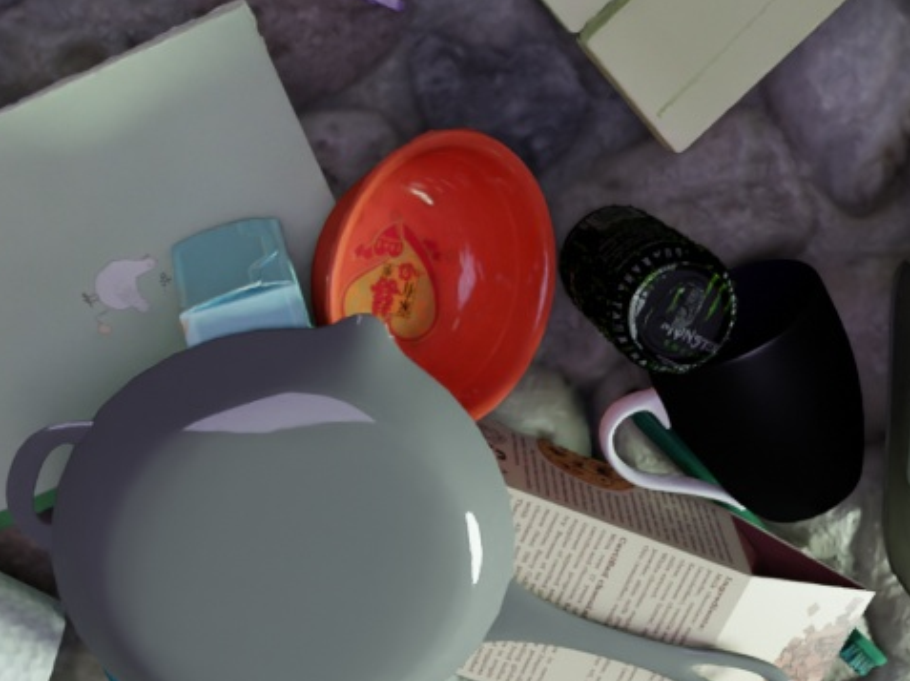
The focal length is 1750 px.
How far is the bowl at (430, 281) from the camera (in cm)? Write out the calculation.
Opposite edges: (334, 206), (543, 336)
True size ≈ 10.7 cm
Apparent size = √((543 − 334)² + (336 − 206)²) = 246 px
Depth = focal length × true size / apparent size = 1750 × 10.7 / 246 = 76.1 cm
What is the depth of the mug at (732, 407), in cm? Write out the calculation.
Opposite edges: (598, 425), (863, 423)
True size ≈ 12.0 cm
Apparent size = √((863 − 598)² + (425 − 423)²) = 265 px
Depth = focal length × true size / apparent size = 1750 × 12.0 / 265 = 79.2 cm
